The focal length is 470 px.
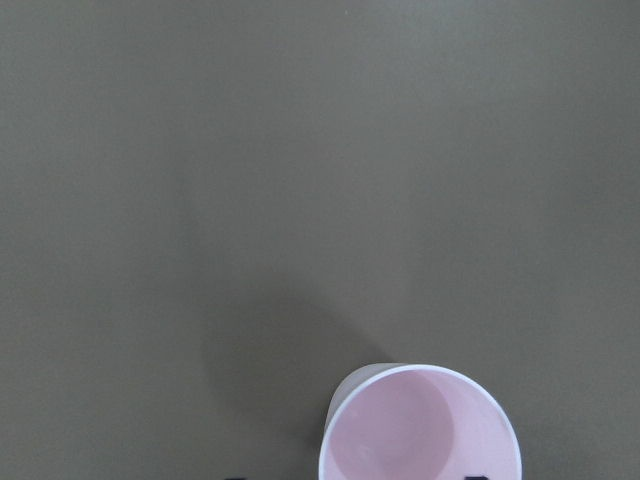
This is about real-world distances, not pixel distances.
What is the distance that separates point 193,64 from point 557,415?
11.48 inches

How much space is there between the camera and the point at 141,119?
10.57 inches

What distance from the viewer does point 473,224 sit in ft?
0.90

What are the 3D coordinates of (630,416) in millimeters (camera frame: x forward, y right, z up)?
(265, 178, -100)

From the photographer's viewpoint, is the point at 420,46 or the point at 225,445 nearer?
the point at 225,445

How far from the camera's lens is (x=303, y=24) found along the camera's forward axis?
0.28 metres

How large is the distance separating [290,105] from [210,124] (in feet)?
0.16

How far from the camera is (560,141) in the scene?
0.931ft

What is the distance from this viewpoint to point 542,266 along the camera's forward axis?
10.74 inches

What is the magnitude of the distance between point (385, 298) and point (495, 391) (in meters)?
0.08

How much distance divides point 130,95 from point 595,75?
0.933 ft

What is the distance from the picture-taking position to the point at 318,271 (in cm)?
26.4

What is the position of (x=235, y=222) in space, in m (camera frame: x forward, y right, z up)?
(0.264, -0.048, 0.012)

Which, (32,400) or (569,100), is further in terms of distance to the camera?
(569,100)

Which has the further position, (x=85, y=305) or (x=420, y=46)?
(x=420, y=46)

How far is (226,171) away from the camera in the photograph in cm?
26.8

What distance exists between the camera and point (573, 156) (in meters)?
0.28

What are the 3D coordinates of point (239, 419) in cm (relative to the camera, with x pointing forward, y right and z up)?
(25.1, -4.4, -9.5)

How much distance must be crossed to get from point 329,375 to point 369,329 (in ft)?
0.11

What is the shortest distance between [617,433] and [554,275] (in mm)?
95

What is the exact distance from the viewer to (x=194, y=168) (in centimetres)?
26.7
